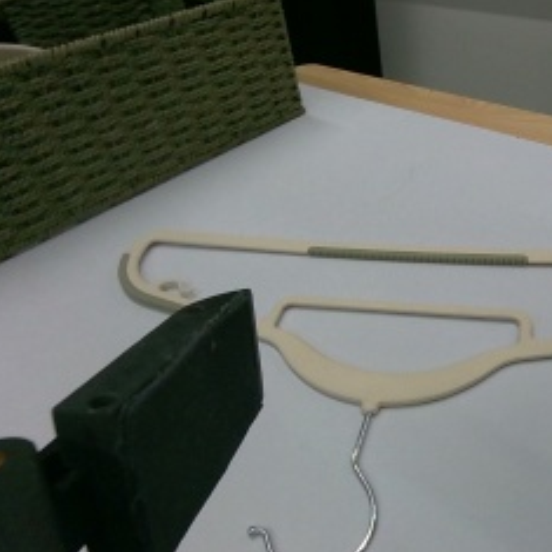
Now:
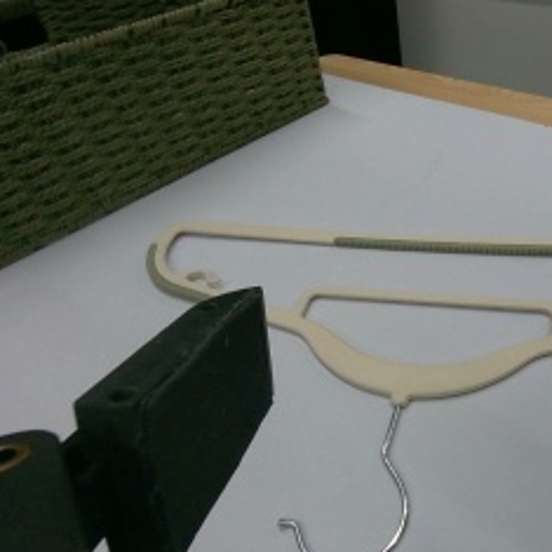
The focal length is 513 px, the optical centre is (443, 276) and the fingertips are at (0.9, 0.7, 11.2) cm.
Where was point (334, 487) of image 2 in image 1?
[304, 494]
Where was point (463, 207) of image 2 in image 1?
[436, 218]
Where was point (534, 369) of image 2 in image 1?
[502, 376]
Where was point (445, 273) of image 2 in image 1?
[417, 283]
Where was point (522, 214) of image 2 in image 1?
[493, 225]
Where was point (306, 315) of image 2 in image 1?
[279, 325]
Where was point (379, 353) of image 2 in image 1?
[351, 361]
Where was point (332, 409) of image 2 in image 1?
[303, 417]
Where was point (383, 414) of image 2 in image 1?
[353, 422]
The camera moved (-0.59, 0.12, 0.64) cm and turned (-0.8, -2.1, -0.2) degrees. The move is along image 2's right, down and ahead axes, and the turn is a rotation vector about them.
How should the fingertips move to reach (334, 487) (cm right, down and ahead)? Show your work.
Match in image 1: (304, 494)
Lens distortion: small
Without the rotation = (304, 494) rotated by (0.8, 2.1, 0.2) degrees = (324, 483)
Disparity in x = 324 − 334 = -10 px
Pixels from centre = 324 − 443 = -119 px
Depth = (focal length × move right − pixels from centre × move ahead) ÷ disparity = (513 × (-0.59) − (-119) × 0.64) ÷ (-10) = (-302.67 − (-76.16)) ÷ (-10) = -226.51 ÷ (-10) = 22.7 cm
Right of the camera = (x − centre x) × depth ÷ focal length = (334 − 443) × 22.7 ÷ 513 = -4.8 cm
Down from the camera = (y − centre y) × depth ÷ focal length = (487 − 276) × 22.7 ÷ 513 = 9.3 cm
From the fingertips = (right, down, depth) − fingertips = (-4.8, 9.3, 22.7) − (0.9, 0.7, 11.2) = (-5.7, 8.6, 11.5) cm
Is that point where the fingertips would close? no
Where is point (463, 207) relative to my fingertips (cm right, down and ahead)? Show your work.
Match in image 1: (436, 218)
Lens distortion: small
Without the rotation = (436, 218) rotated by (0.8, 2.1, 0.2) degrees = (455, 211)
Disparity in x = 455 − 463 = -8 px, too small to triangulate
Estimated depth ≈ 36.7 cm
Right of the camera = (x − centre x) × depth ÷ focal length = (463 − 443) × 36.7 ÷ 513 = 1.4 cm
Down from the camera = (y − centre y) × depth ÷ focal length = (207 − 276) × 36.7 ÷ 513 = -4.9 cm
From the fingertips = (right, down, depth) − fingertips = (1.4, -4.9, 36.7) − (0.9, 0.7, 11.2) = (0.5, -5.6, 25.5) cm
Is that point where the fingertips would close? no
